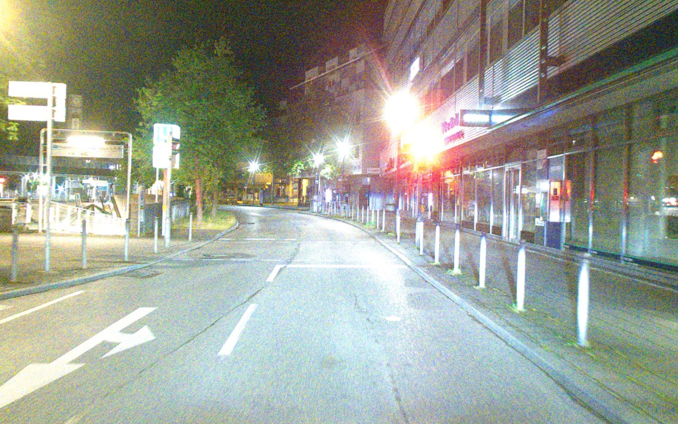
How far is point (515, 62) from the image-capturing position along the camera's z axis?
1652 cm

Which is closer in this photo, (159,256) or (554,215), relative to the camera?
(159,256)

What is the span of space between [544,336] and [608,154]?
10328mm

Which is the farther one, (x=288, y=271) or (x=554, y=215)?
(x=554, y=215)

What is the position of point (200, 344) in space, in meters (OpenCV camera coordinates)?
(-1.46, 1.33, 6.77)

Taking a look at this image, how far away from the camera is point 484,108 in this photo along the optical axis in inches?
728

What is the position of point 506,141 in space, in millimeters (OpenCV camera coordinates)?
(5768, -2319, 21941)

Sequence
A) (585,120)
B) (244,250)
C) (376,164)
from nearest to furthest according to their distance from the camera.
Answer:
(585,120), (244,250), (376,164)

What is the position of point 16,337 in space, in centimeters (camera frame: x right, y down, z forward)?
(-351, 130, 704)

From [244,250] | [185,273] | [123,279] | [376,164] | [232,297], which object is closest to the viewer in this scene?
[232,297]

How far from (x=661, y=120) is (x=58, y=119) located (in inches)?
465

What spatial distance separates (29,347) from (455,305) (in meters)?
5.45

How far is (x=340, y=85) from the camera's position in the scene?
67.8 m

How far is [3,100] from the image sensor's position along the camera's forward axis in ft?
48.2

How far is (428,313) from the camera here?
28.3 ft

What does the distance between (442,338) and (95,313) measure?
4.55 m

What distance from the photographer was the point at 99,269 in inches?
488

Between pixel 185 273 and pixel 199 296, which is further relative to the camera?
pixel 185 273

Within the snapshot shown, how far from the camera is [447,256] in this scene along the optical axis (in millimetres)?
15937

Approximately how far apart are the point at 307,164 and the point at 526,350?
54.8 m

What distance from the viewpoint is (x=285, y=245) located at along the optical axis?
1991cm

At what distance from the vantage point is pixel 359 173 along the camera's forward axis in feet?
200

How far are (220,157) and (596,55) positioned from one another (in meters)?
26.8
